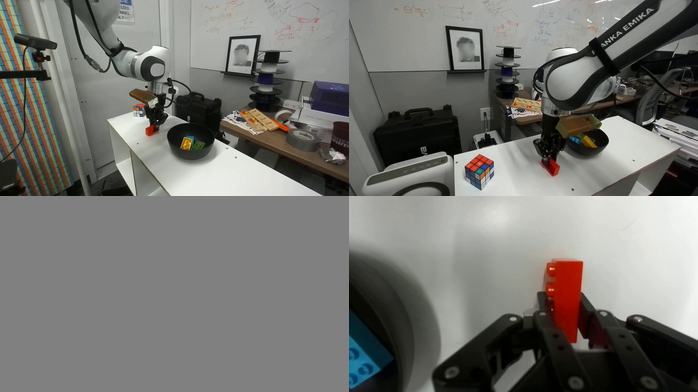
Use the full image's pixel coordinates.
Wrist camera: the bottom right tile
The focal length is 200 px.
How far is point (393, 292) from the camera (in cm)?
16.3
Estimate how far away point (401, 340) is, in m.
0.125
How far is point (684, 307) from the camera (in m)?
0.192
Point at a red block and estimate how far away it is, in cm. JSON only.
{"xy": [568, 297], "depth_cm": 14.8}
